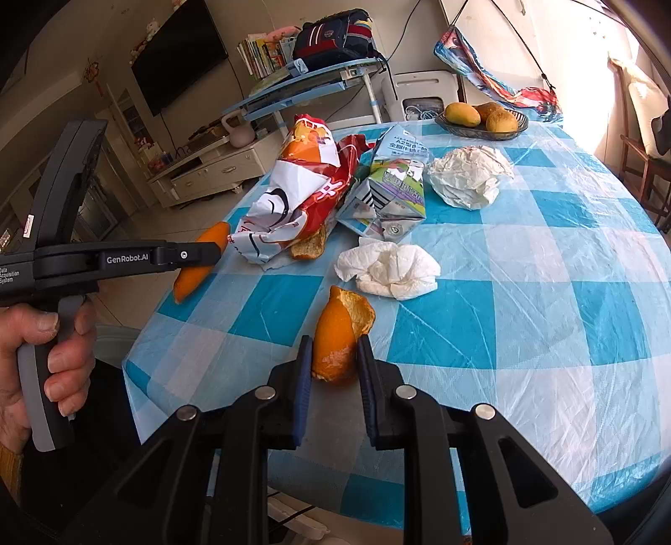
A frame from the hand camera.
**Question:** Estimate how far from the lens the short peel at (342, 335) is. (in centimeters) A rough figure will do.
**Answer:** 12 centimetres

**Question:** In this picture, how far from the camera is the worktop at (524, 293) (centimeters)? A rough figure will do.
**Answer:** 12 centimetres

**Question:** Identify whichever of the point at (533, 338) and the point at (186, 342) lies farther from the camera.
**Answer:** the point at (186, 342)

**Question:** please estimate depth for the point at (321, 430)
(in centimeters) A rough figure will do.
**Answer:** 11 centimetres

**Question:** At what distance from the camera does the point at (437, 389) appear (centimeters)? A rough figure will do.
**Answer:** 10 centimetres

